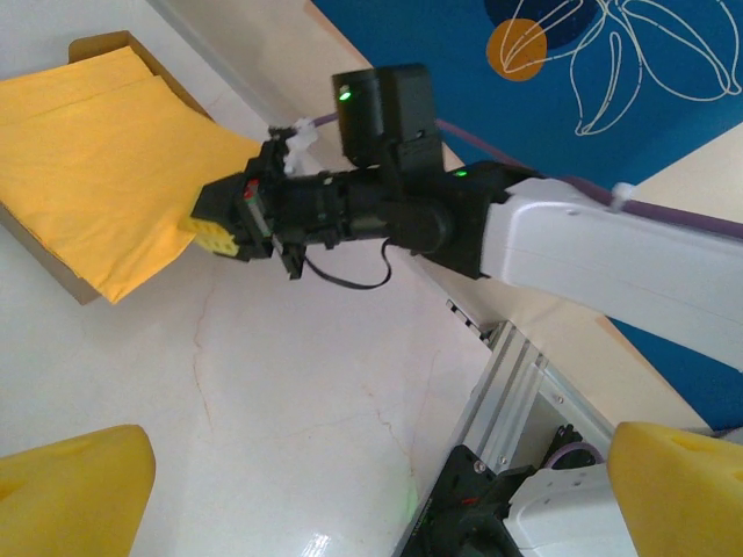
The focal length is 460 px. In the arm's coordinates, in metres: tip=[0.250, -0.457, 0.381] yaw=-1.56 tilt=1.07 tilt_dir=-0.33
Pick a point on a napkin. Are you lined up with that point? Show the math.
Napkin: pixel (103, 163)
Where the gripper would land if it went straight down: (152, 518)
Offset right in the image ≈ -0.112 m
Offset up in the image ≈ 0.291 m
Image right, in the arm's axes = (cos(yaw), sin(yaw)) = (cos(-1.56), sin(-1.56)) = (0.011, -1.000)
Image up, in the arm's axes = (-sin(yaw), cos(yaw)) = (1.000, 0.011)
Move = offset right × image right + offset up × image up = -0.112 × (0.011, -1.000) + 0.291 × (1.000, 0.011) = (0.290, 0.115) m
New position = tip + move = (0.250, -0.457) + (0.290, 0.115) = (0.540, -0.342) m
Distance to move = √(0.290² + 0.115²) = 0.312 m
Lined up (within 0.02 m)? 0.312 ≥ 0.02, so no
